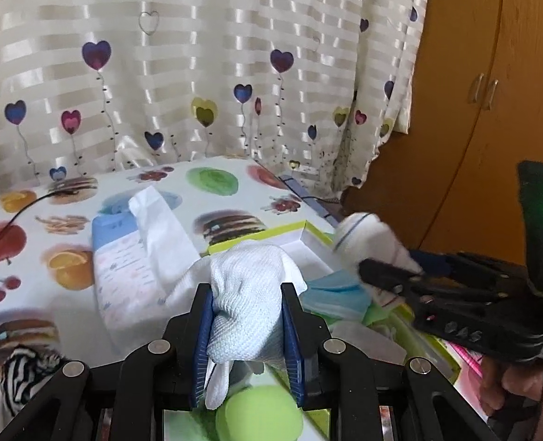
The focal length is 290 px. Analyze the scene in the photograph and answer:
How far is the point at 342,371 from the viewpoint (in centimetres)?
6.8

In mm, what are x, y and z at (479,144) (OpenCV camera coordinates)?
(658, -232, 703)

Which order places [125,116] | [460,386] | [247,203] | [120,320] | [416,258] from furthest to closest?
[125,116] > [247,203] > [460,386] > [416,258] > [120,320]

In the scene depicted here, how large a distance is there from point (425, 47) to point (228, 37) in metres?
0.68

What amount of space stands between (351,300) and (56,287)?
30.4cm

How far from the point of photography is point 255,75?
2.104ft

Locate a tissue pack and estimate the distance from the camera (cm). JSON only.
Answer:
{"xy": [132, 254], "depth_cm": 22.2}

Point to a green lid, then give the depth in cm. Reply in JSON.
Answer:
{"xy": [258, 423], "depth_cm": 14.4}

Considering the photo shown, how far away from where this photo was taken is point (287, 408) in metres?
0.16

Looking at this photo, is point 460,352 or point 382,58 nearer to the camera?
point 460,352

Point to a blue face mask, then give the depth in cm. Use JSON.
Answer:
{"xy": [332, 296], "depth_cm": 25.7}

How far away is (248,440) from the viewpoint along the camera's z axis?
13.4 centimetres

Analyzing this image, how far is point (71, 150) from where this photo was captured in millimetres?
456

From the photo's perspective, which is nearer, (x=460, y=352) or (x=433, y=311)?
(x=433, y=311)

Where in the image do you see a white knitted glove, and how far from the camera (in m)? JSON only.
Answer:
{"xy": [244, 296], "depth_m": 0.104}

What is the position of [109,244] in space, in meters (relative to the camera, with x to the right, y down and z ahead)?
(-0.147, 0.023, 0.232)

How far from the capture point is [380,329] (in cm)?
24.0

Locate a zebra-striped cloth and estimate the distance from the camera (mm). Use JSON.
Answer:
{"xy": [23, 368], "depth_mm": 133}

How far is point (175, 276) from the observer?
202 millimetres

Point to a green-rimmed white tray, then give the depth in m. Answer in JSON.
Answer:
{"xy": [293, 229], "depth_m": 0.381}

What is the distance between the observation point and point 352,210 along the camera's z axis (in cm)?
116.4

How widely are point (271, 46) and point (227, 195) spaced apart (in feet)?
1.45

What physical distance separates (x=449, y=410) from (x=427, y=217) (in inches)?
39.57
